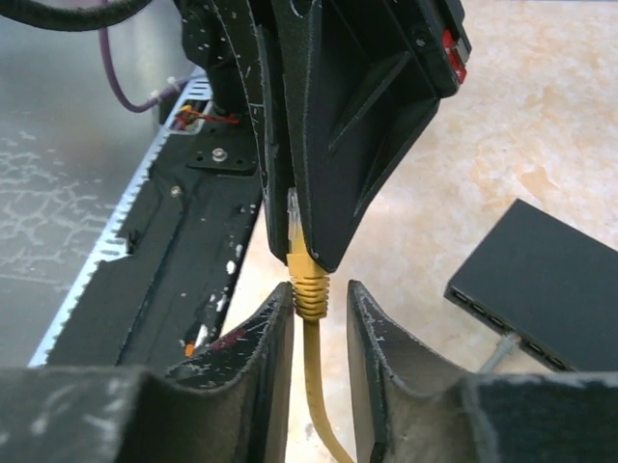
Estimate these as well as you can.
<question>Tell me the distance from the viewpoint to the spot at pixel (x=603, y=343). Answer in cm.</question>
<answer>~25.2 cm</answer>
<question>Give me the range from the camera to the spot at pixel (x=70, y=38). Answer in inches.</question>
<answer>~22.7 in</answer>
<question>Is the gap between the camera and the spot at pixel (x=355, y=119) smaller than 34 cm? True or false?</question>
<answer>true</answer>
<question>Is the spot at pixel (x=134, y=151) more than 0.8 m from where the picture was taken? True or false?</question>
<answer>false</answer>
